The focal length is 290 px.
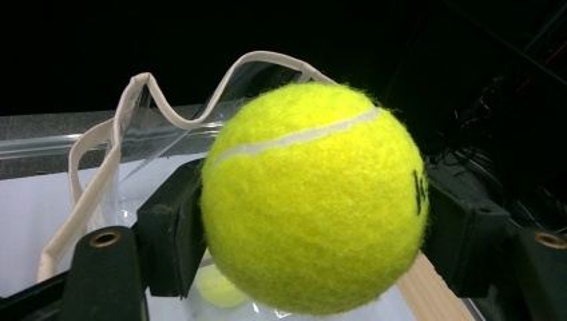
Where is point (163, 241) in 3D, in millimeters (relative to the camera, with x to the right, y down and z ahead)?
(-28, 19, 69)

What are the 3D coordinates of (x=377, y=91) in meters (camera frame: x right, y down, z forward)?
(0.460, -0.332, 1.408)

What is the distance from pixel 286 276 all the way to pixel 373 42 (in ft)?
4.555

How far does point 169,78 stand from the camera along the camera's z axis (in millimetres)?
1223

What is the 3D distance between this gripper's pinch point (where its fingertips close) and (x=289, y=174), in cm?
4.8

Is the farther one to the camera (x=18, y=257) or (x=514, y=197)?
(x=514, y=197)

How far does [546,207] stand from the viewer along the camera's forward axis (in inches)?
58.34

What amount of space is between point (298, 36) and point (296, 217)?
1286 millimetres

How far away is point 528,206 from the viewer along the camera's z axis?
1.470 m

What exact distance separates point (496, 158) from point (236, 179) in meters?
1.938

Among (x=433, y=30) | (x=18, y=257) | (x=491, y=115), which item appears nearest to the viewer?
(x=18, y=257)

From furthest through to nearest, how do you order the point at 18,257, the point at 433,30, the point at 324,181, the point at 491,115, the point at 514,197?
the point at 491,115 > the point at 514,197 > the point at 433,30 > the point at 18,257 > the point at 324,181

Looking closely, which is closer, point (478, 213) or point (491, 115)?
point (478, 213)

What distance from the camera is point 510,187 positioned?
142.9 cm

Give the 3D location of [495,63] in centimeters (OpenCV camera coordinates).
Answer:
(91.9, -41.7, 124.6)

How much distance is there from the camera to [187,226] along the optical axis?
75 mm

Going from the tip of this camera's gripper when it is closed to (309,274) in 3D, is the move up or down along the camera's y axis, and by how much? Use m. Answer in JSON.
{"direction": "down", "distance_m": 0.020}

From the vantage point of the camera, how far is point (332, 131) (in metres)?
0.067

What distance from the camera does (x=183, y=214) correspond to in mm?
72

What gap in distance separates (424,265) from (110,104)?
131.3 cm

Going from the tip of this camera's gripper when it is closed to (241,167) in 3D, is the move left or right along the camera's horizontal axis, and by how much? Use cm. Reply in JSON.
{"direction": "left", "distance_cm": 1.9}

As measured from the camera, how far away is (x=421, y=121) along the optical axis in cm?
147.6

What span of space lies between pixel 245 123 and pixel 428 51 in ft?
4.523

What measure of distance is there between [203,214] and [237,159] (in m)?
0.021

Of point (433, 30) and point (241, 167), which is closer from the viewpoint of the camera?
point (241, 167)

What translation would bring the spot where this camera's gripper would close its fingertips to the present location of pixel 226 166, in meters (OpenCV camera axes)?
(-0.023, -0.005, -0.039)

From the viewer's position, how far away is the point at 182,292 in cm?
7.3
